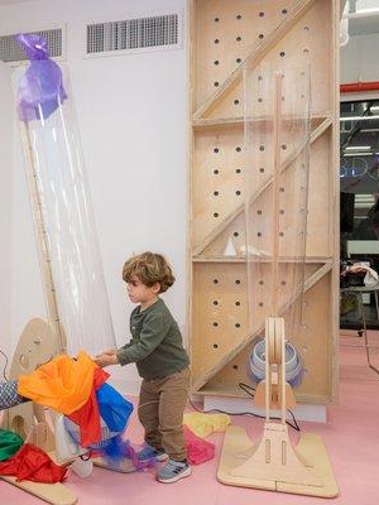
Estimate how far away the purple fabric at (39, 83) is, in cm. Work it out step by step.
Edges: (38, 33), (38, 120)
Real size: about 34.6 cm
Apparent size = 120 - 33 = 87 px
Focal length: about 500 px
Depth = focal length * real size / apparent size = 500 * 34.6 / 87 = 198.9 cm
